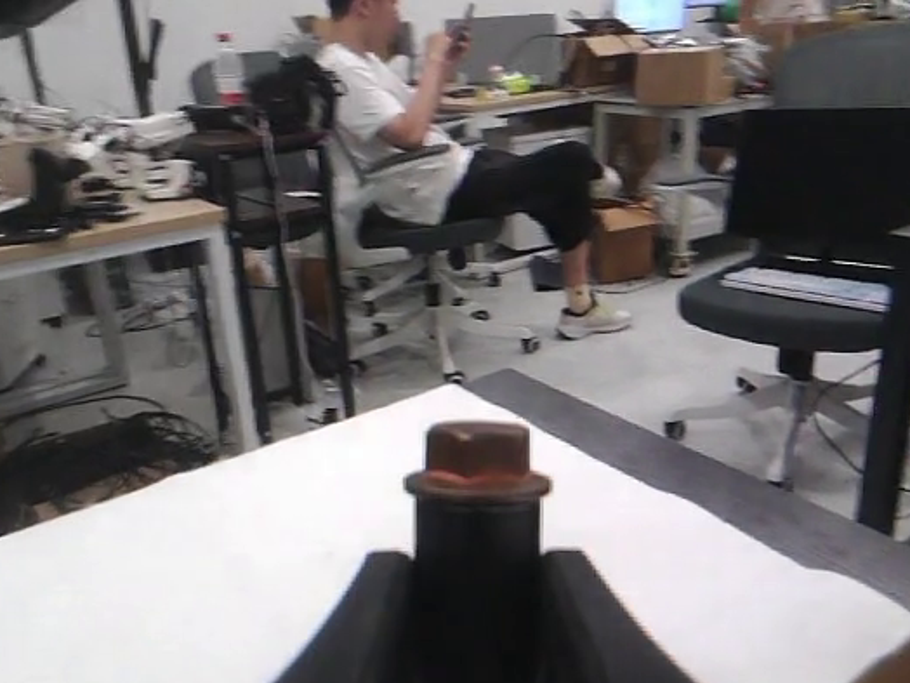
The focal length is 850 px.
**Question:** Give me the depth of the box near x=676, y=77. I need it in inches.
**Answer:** 129.2

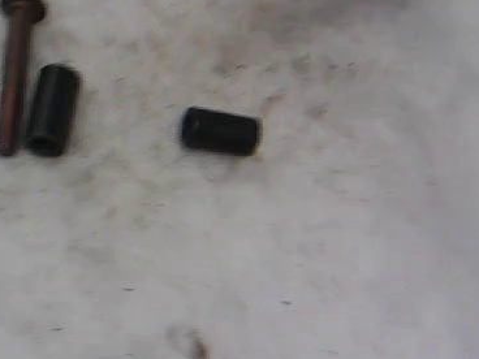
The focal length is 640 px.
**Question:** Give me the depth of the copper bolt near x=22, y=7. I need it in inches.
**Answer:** 10.9

